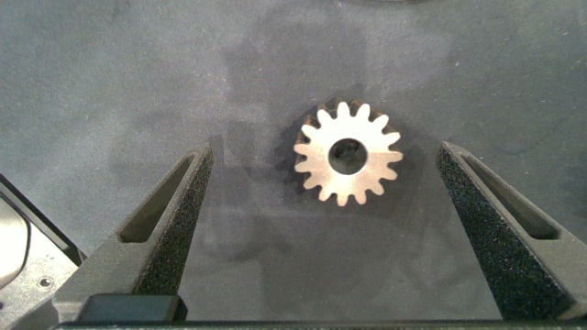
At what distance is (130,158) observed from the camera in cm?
14.6

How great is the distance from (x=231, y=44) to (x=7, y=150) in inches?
5.00

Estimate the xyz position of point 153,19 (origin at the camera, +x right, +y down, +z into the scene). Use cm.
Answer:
(-6.1, -6.2, 12.5)

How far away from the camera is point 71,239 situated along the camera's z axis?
0.165 m

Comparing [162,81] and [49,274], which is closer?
[162,81]

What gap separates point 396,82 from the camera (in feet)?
0.420

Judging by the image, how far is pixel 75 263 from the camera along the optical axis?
0.802 ft

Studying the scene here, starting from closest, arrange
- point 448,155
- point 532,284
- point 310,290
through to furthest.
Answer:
point 532,284 < point 448,155 < point 310,290

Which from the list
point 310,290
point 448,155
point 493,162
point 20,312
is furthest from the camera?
point 20,312

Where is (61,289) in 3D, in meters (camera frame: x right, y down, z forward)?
(-0.051, 0.027, 0.064)

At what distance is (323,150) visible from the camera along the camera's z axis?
0.380 feet

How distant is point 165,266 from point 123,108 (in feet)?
0.299

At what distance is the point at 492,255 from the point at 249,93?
10.9cm

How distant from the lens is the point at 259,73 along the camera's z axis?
130 mm

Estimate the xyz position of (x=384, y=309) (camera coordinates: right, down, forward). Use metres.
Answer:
(0.049, 0.081, 0.167)

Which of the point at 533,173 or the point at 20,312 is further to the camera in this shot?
the point at 20,312

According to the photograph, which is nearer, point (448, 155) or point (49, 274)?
point (448, 155)

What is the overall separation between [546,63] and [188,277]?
201 millimetres

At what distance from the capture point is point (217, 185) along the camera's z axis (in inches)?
5.85

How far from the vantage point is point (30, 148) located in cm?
14.8

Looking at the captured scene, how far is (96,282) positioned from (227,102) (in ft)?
0.293

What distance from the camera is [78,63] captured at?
13.3 centimetres

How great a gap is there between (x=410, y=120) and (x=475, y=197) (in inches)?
1.89
